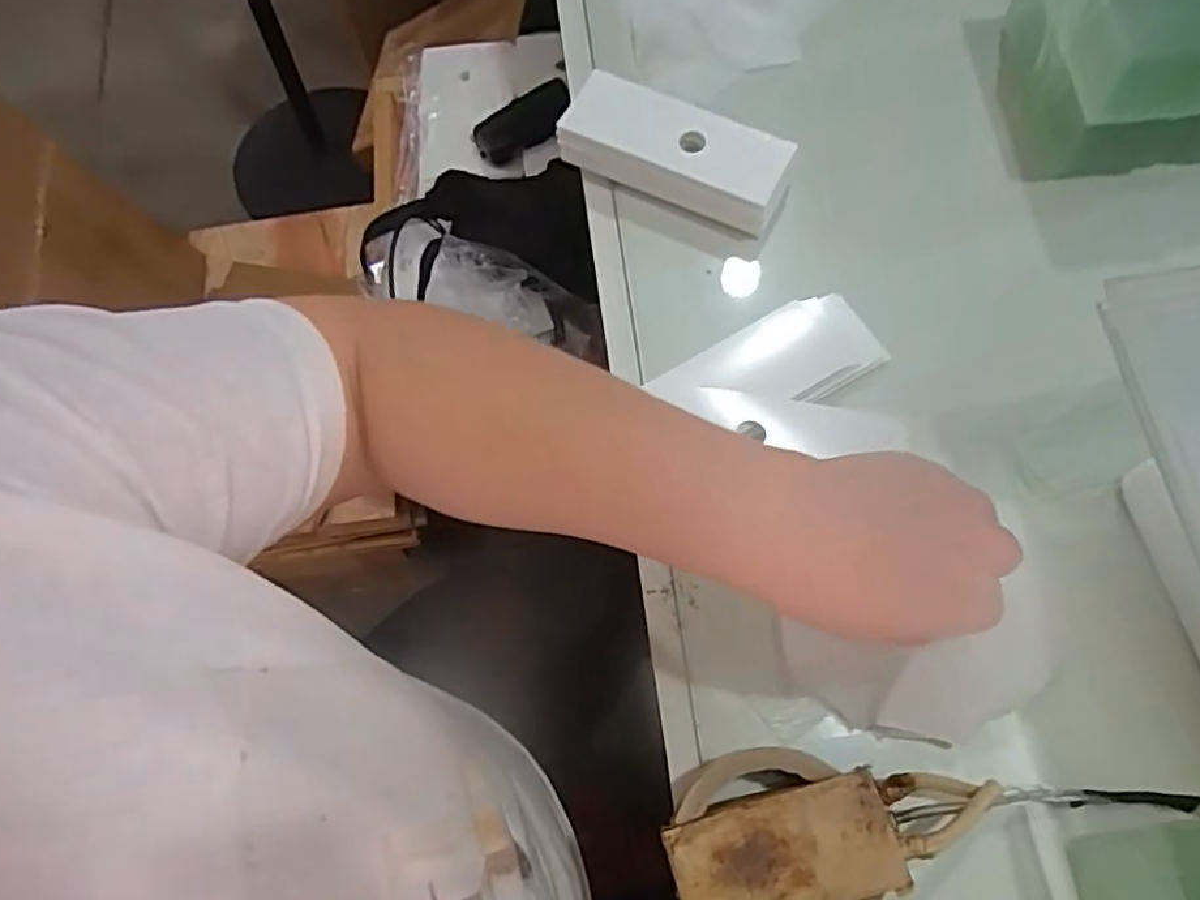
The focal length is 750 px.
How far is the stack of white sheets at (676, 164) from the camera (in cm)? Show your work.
Edge pixels: (563, 112), (783, 197)
Actual size ~ 15.3 cm
Size in the image = sqrt((783 - 563)**2 + (197 - 112)**2) = 236 px
Distance from the camera = focal length * actual size / size in the image = 750 * 15.3 / 236 = 48.6 cm
